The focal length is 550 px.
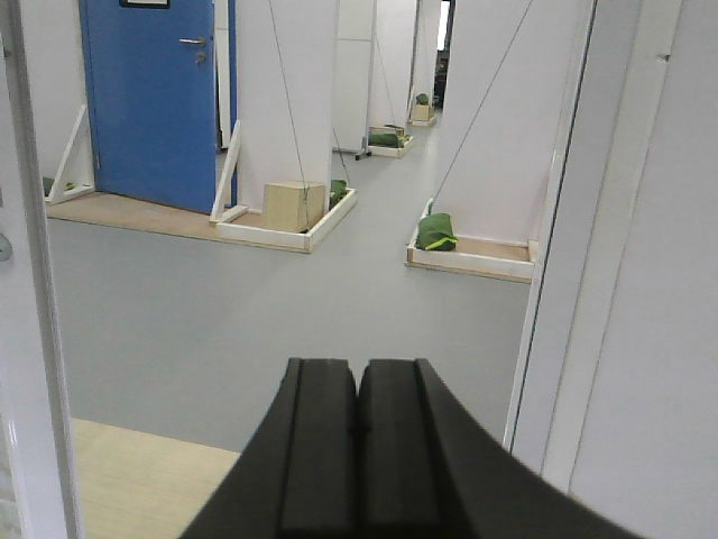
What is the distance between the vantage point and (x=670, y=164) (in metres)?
0.46

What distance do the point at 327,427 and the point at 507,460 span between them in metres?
0.03

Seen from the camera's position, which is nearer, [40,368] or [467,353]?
[40,368]

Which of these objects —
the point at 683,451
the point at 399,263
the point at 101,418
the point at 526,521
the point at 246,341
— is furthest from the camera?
the point at 399,263

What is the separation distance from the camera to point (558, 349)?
514 mm

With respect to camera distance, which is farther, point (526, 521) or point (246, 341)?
point (246, 341)

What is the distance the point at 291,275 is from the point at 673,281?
2263mm

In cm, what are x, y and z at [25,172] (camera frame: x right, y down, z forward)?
(-36.2, -8.3, 61.5)

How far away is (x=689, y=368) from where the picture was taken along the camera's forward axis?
1.599ft

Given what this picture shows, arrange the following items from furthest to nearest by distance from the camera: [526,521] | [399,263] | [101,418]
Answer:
[399,263] → [101,418] → [526,521]

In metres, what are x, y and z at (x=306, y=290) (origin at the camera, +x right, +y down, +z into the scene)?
(-0.225, 0.190, 2.517)

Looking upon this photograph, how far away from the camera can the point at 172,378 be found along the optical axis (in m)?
1.79

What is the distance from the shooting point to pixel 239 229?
3.05 meters

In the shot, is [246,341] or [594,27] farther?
[246,341]

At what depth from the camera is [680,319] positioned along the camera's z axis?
47.9 centimetres

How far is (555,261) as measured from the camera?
0.50 metres

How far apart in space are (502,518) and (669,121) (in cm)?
46.9

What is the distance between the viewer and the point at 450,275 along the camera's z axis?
9.126ft

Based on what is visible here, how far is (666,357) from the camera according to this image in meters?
0.49

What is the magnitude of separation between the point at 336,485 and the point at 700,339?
503 millimetres

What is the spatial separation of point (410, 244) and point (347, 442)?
113.08 inches

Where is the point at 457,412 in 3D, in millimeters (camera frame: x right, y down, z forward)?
(17, 28, 94)

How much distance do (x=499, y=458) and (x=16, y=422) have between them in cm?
84.1
